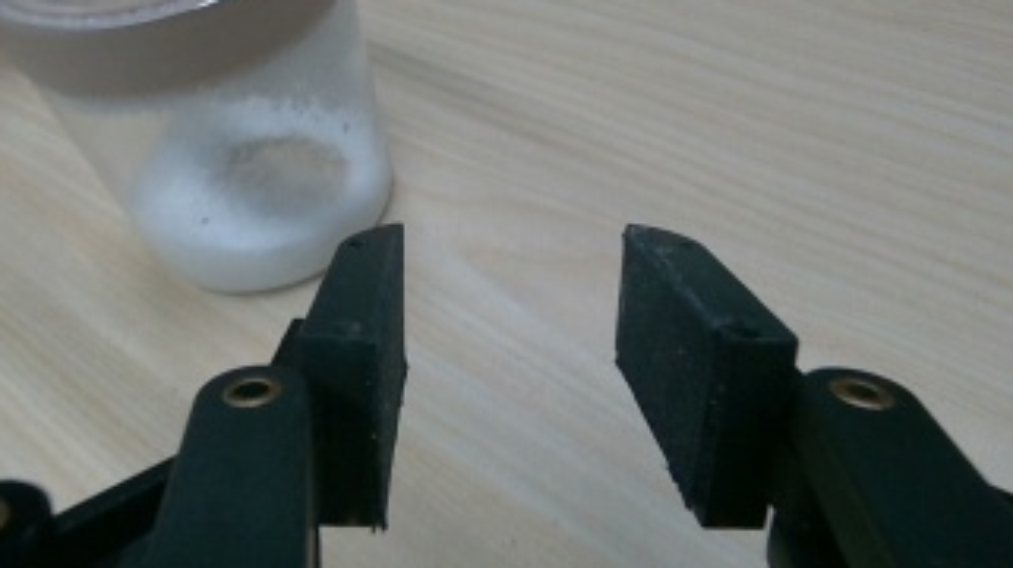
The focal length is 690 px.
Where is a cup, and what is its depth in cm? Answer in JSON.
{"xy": [187, 1], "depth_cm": 13.5}
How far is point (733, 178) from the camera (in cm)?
21.1
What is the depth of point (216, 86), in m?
0.147
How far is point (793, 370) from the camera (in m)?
0.072
